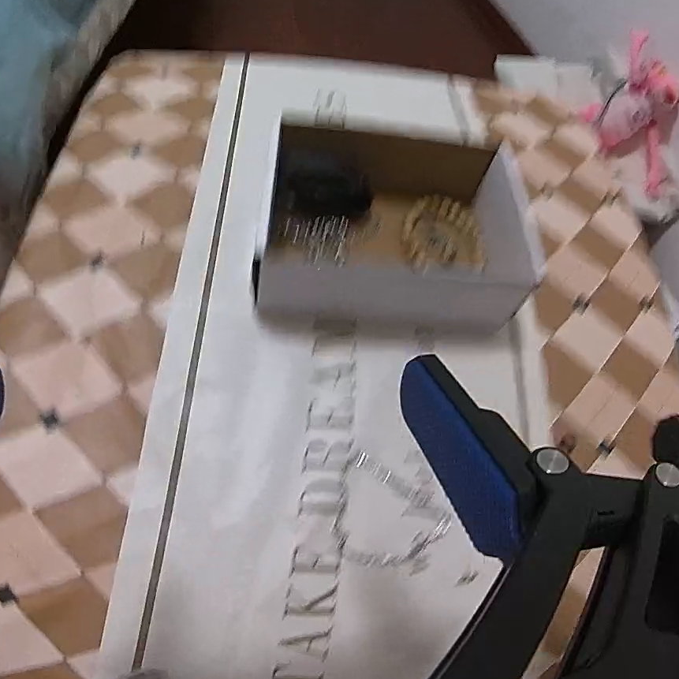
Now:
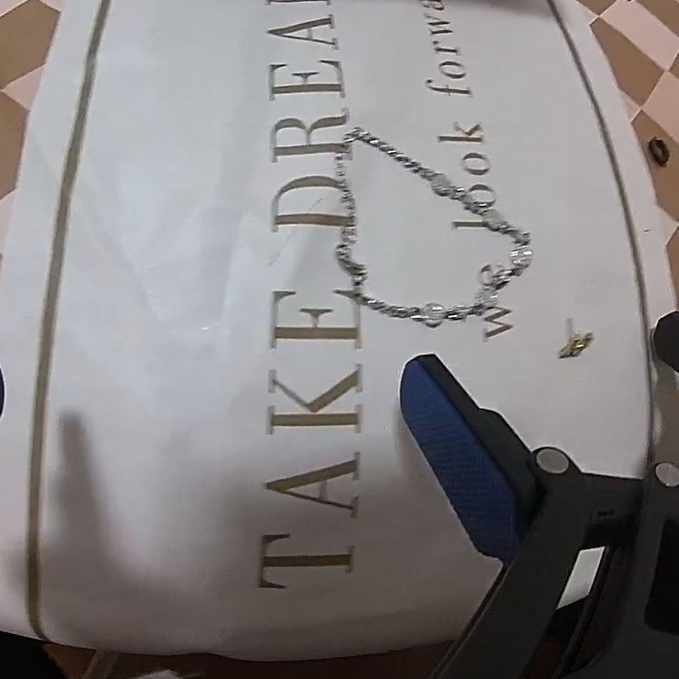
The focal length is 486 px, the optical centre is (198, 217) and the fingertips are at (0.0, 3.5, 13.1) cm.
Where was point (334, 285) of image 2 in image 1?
[329, 545]
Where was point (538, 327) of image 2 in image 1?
[445, 568]
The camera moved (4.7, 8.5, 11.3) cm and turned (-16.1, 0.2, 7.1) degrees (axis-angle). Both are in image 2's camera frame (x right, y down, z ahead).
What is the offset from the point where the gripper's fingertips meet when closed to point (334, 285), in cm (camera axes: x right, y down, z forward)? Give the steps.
Match in image 1: (329, 545)
Lens distortion: too large to triangulate
Estimated depth ≈ 15.0 cm
Right of the camera ≈ 4.4 cm
Down from the camera ≈ 2.2 cm
From the fingertips = (right, down, depth) - fingertips = (4.4, 2.2, 15.0) - (0.0, 3.5, 13.1) = (4.4, -1.3, 1.9) cm
Between the fingers? no
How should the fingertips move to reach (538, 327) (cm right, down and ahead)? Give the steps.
Match in image 1: (445, 568)
Lens distortion: too large to triangulate
Estimated depth ≈ 13.4 cm
Right of the camera ≈ 11.7 cm
Down from the camera ≈ 3.8 cm
From the fingertips = (right, down, depth) - fingertips = (11.7, 3.8, 13.4) - (0.0, 3.5, 13.1) = (11.7, 0.3, 0.3) cm
Between the fingers? no
